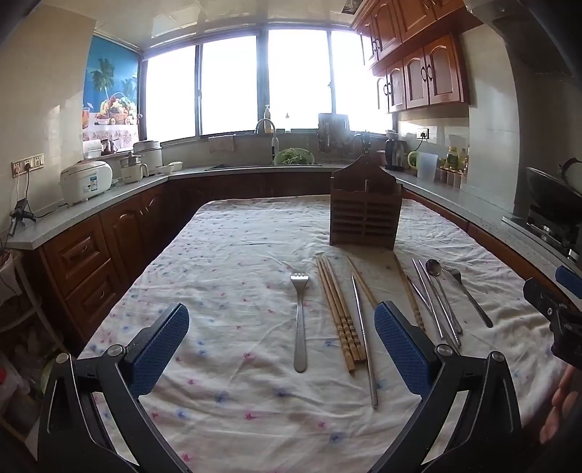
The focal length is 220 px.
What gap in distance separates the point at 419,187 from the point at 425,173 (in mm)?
321

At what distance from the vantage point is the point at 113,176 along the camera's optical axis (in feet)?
4.365

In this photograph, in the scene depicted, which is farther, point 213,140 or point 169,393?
point 213,140

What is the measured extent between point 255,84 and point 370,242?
2062mm

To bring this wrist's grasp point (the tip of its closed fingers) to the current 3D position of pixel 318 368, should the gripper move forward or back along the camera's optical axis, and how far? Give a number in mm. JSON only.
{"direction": "forward", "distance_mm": 67}

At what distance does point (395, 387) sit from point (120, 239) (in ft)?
4.034

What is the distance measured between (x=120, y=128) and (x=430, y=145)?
271.3 centimetres

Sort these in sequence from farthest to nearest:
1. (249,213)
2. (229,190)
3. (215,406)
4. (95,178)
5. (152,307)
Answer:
1. (229,190)
2. (95,178)
3. (249,213)
4. (152,307)
5. (215,406)

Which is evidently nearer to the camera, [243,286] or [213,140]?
[243,286]

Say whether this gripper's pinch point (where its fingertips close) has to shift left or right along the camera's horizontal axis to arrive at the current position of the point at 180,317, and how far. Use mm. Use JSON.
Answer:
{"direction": "left", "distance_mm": 48}

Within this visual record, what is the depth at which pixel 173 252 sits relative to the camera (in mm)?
439

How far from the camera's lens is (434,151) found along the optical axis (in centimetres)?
131.4

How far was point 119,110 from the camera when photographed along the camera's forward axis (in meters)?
1.458

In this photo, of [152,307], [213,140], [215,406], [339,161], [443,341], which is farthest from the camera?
[213,140]

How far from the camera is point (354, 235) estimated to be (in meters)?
0.446

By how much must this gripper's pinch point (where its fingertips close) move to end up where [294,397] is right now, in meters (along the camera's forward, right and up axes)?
(0.037, 0.013, -0.110)

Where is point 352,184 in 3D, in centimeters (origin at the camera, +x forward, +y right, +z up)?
(45.6, 15.6, 11.7)

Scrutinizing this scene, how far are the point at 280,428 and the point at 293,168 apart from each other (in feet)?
4.543

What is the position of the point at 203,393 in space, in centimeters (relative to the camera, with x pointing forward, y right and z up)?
(16.8, -7.3, -14.7)

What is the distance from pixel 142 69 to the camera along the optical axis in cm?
157.6

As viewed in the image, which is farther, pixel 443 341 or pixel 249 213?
pixel 249 213

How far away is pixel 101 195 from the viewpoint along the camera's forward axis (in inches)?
38.95

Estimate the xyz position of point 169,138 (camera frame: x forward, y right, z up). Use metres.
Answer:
(1.990, -1.160, 1.050)

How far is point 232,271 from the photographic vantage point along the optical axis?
37.1cm

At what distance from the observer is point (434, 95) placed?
2.784 feet

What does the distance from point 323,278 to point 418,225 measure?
0.402m

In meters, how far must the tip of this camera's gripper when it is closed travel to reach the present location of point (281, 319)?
0.152
